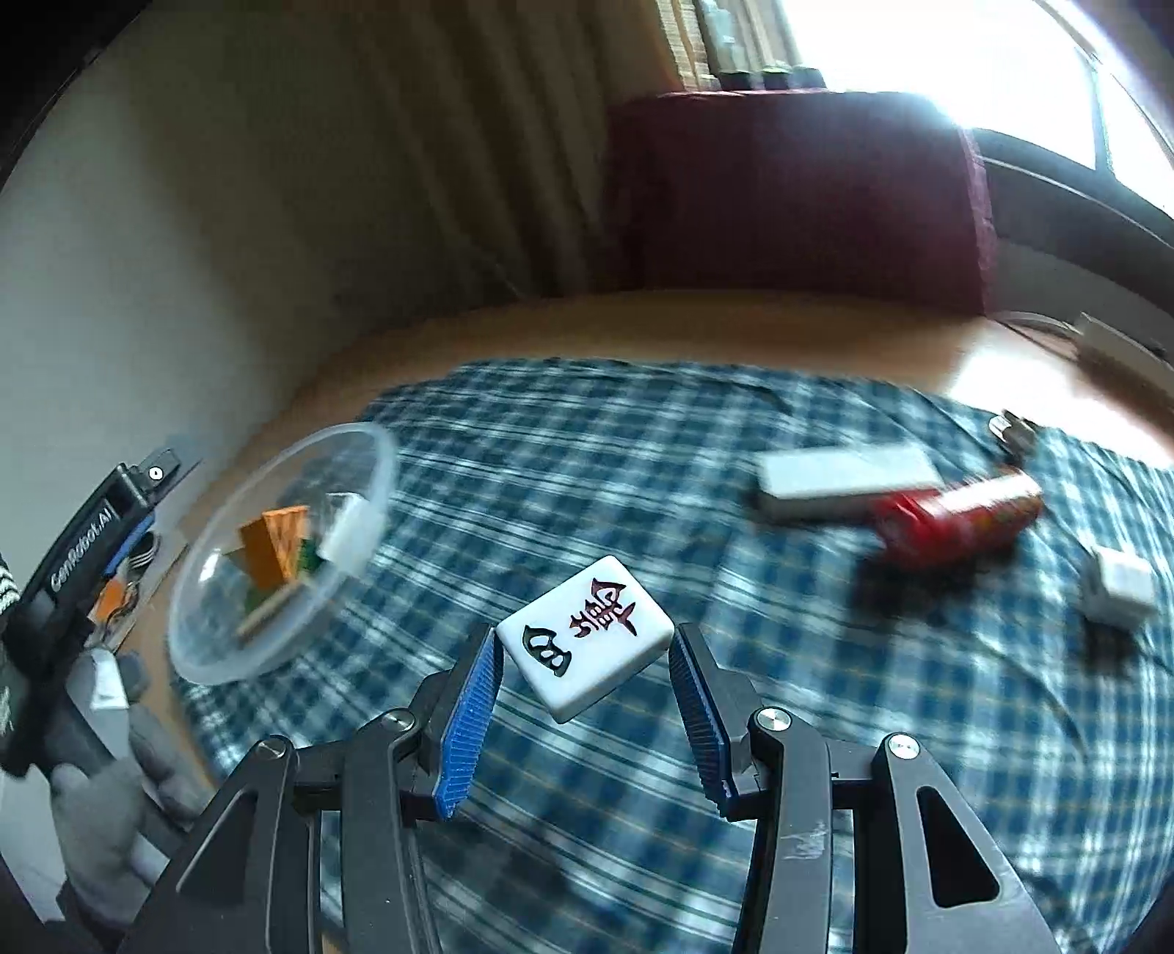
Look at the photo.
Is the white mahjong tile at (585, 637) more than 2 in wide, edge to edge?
no
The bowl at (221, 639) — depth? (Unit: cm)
~23.7 cm
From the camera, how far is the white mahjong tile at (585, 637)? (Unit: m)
~0.111 m
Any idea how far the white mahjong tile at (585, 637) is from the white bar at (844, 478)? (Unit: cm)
~14.5 cm
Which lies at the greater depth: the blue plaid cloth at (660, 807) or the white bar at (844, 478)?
the white bar
